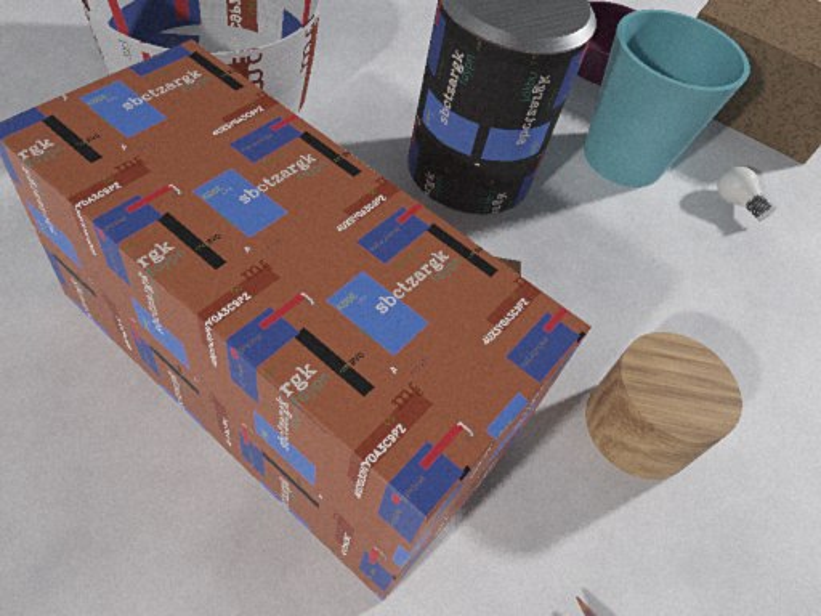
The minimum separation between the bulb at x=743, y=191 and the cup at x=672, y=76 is 30 millimetres.
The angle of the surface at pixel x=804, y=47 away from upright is 90 deg.
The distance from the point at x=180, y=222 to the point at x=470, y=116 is 159 millimetres.
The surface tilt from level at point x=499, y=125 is 90 deg.
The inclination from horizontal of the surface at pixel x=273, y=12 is 83 deg.
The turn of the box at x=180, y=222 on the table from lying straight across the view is 40 deg.
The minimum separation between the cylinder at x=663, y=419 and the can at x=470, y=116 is 111 millimetres.
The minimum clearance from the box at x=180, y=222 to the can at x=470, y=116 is 88 millimetres.
